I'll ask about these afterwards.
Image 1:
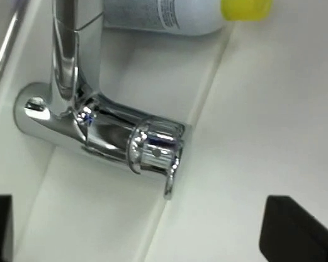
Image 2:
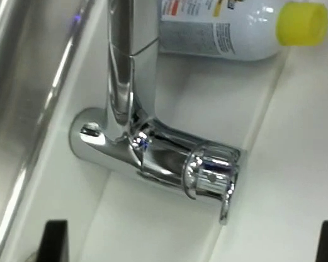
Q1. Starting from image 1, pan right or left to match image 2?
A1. left

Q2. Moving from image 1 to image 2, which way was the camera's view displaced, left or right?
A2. left

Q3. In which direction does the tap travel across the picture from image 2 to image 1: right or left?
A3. left

